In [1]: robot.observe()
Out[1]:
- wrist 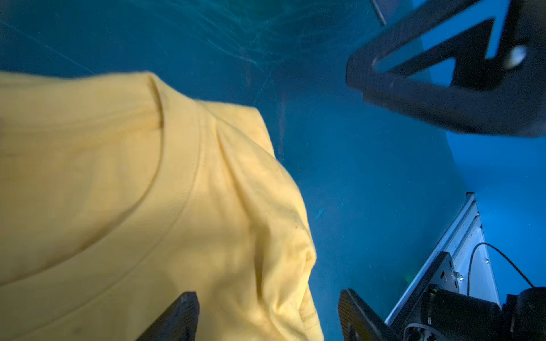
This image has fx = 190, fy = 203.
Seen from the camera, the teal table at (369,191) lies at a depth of 22.6 centimeters.
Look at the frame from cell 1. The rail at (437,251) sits 29.4 centimeters from the camera.
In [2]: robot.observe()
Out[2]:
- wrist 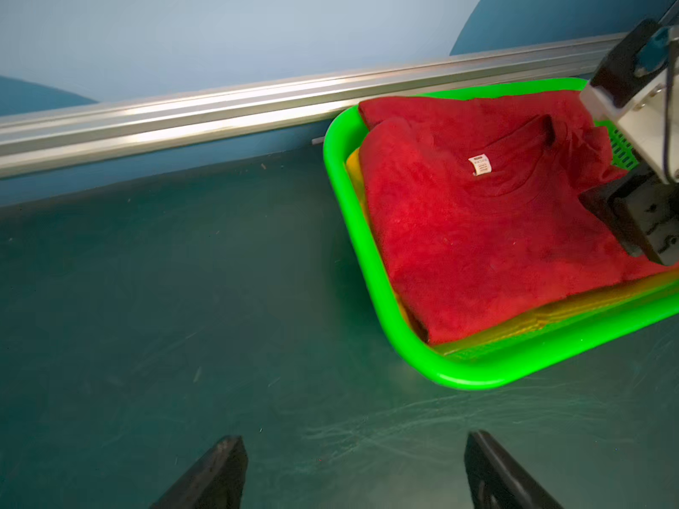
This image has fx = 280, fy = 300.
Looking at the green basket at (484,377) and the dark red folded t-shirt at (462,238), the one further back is the dark red folded t-shirt.
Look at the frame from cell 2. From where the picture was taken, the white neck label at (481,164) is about 30.0 centimeters away.
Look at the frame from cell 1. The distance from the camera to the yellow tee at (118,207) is 9.8 centimeters.
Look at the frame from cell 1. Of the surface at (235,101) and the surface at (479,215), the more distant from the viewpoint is the surface at (479,215).
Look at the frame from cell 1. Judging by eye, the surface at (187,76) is 13.1 centimeters from the camera.
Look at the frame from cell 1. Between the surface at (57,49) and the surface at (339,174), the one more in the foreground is the surface at (57,49).
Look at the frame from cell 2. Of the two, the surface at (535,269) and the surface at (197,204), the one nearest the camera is the surface at (535,269).
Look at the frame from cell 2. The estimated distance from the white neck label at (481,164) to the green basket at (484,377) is 21.3 centimeters.
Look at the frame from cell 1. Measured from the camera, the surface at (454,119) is 7.8 centimeters away.
